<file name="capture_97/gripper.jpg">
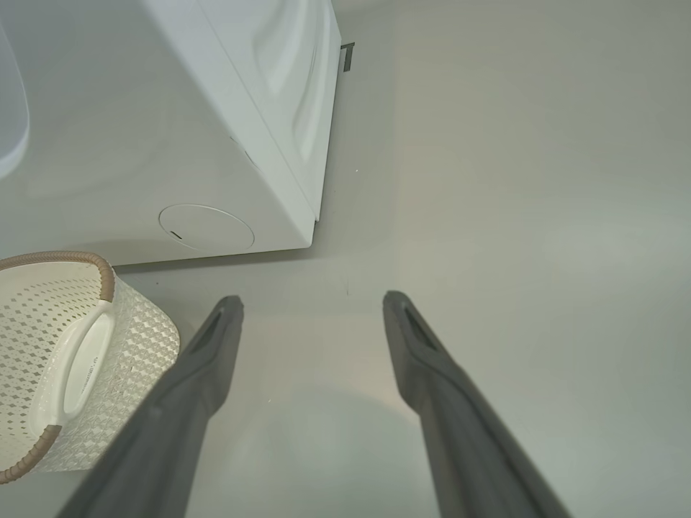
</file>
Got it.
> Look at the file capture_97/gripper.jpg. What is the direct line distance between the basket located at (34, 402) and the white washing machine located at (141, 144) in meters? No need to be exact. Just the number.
0.41
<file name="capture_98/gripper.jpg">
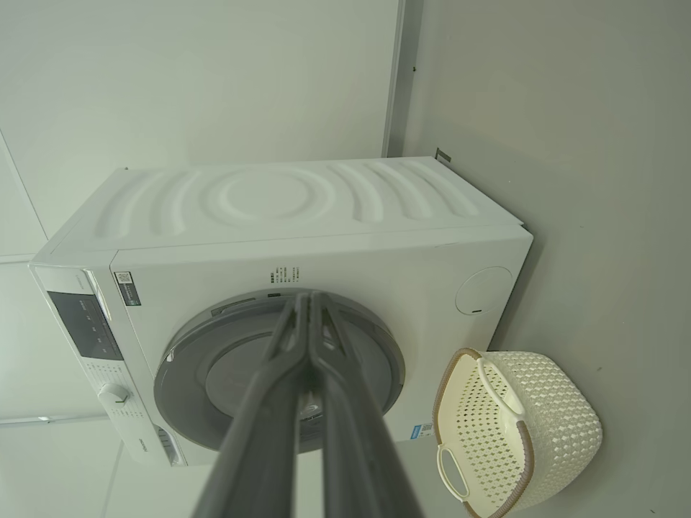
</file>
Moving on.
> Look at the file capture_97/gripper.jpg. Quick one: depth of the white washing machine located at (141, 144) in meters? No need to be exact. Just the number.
0.26
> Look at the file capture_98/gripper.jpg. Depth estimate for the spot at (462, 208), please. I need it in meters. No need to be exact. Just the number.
0.69
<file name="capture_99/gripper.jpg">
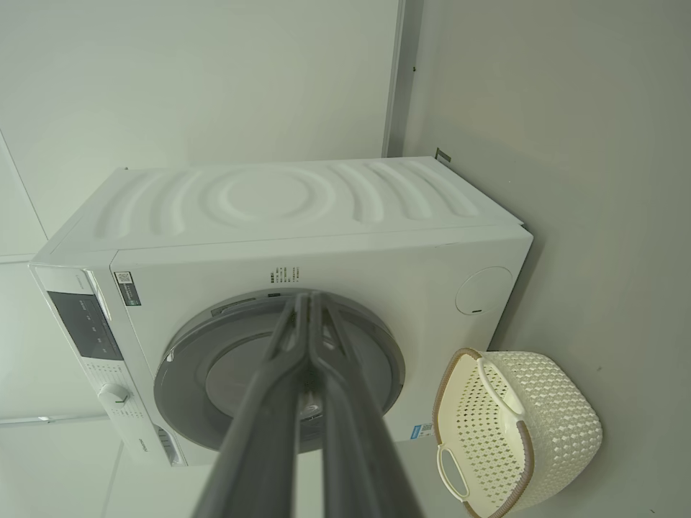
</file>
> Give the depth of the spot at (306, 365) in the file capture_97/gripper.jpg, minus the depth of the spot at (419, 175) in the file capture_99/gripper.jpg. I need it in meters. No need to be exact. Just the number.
-0.45
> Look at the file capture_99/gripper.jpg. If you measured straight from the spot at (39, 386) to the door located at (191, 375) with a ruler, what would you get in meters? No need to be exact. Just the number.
1.30
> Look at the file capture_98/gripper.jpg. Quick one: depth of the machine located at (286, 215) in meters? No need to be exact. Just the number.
0.61
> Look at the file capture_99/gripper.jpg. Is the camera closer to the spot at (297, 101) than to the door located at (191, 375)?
No.
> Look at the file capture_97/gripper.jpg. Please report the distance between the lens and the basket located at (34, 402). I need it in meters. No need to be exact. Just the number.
0.43
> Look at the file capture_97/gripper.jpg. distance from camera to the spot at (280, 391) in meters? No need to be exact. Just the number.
0.36
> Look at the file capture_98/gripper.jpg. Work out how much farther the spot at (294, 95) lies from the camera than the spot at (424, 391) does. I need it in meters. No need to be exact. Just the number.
0.20
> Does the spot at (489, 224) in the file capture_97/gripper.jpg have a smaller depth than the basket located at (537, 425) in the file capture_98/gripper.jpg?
Yes.
